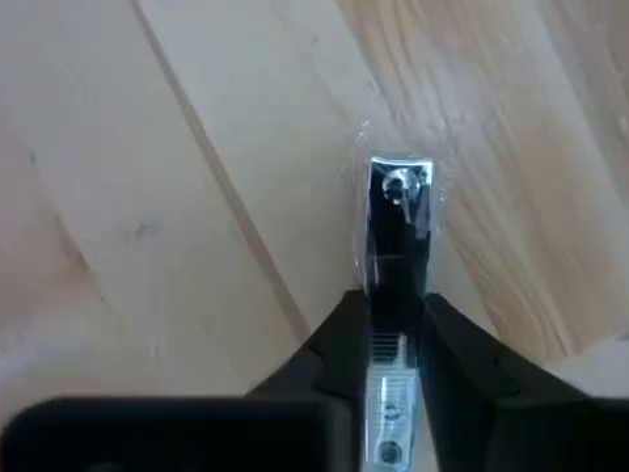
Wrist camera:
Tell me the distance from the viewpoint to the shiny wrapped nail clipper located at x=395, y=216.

About 9.2 cm.

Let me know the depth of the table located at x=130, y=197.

About 10.3 cm.

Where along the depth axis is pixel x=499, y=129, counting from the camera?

About 9.5 cm.

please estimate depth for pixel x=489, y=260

About 9.9 cm.

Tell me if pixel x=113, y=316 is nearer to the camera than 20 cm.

Yes.

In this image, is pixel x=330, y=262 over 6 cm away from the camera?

Yes.

